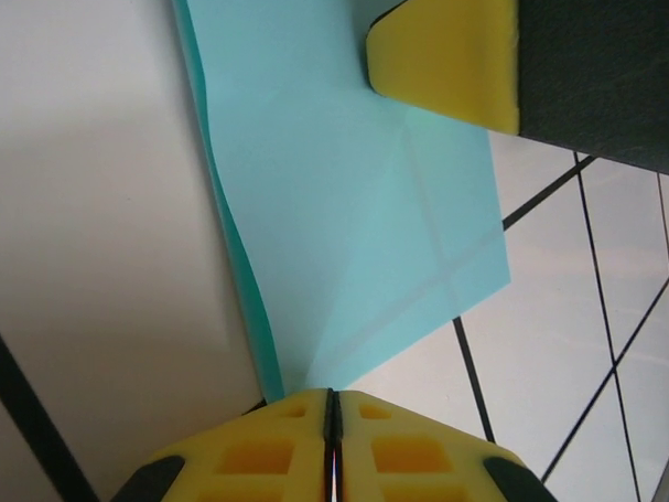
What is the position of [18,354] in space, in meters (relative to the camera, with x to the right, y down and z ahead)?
(-0.048, 0.016, 0.065)

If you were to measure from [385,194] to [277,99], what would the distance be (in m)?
0.037

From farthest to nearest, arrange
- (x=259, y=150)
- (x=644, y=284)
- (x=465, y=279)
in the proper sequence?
(x=644, y=284) > (x=465, y=279) > (x=259, y=150)

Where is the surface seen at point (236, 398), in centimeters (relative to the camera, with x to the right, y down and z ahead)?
(-2.0, 3.0, 8.8)

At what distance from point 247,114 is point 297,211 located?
2.3 cm

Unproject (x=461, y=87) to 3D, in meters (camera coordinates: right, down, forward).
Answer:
(0.025, -0.032, 0.086)

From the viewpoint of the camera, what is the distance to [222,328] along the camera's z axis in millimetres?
86

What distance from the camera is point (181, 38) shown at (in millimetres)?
80

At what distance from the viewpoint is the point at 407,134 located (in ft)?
0.389

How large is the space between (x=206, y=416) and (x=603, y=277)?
19.1 centimetres

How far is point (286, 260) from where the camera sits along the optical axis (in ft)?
0.311

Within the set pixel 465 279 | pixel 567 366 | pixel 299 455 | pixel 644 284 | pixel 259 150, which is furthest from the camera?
pixel 644 284

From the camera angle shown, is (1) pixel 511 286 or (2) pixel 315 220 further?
(1) pixel 511 286

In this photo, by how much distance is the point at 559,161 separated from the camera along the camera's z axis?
0.174 metres

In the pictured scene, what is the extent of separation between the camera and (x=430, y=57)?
0.295ft

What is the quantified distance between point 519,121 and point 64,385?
9.2 cm

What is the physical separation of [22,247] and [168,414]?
3.8 cm

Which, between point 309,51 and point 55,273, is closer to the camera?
point 55,273

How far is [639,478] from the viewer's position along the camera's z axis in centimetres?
23.3

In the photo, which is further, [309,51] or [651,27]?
[309,51]

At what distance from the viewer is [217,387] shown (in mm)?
85

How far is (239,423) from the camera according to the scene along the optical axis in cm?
7.4

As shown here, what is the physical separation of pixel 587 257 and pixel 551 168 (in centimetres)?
4.9
